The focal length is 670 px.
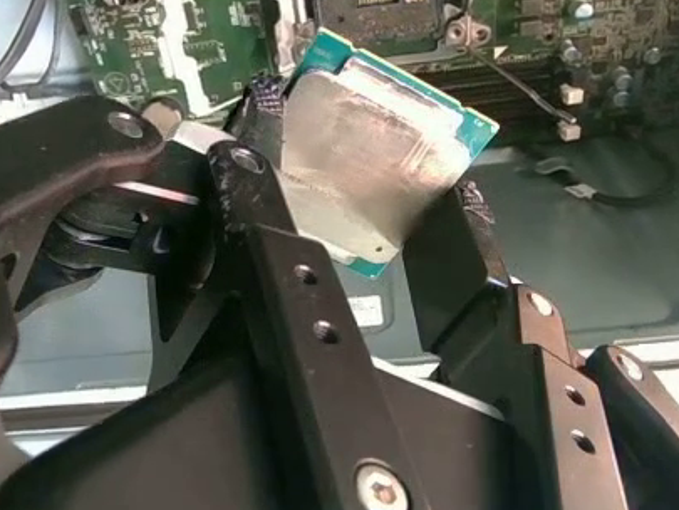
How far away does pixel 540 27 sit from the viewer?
30.0cm

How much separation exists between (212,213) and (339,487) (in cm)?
5.4

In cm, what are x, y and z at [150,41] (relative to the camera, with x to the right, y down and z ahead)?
(-9.0, -10.2, 30.7)

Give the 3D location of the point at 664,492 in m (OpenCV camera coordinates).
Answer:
(0.047, 0.034, 0.100)

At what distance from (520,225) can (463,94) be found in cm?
7.2

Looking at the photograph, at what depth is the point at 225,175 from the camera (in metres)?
0.107

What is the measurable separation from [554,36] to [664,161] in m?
0.080

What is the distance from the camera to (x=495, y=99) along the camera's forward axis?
33.0 centimetres

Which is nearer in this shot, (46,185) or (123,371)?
(46,185)

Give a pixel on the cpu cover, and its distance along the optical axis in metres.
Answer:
(218, 22), 0.302 metres

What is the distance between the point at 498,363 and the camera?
0.109 m

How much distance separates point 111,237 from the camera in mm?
103

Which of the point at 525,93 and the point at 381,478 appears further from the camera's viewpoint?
the point at 525,93

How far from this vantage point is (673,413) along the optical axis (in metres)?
0.107

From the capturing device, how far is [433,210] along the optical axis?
5.95 inches

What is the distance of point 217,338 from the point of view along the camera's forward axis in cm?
9.1

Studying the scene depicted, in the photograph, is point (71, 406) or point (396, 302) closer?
point (71, 406)

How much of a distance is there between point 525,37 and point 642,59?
0.193 ft
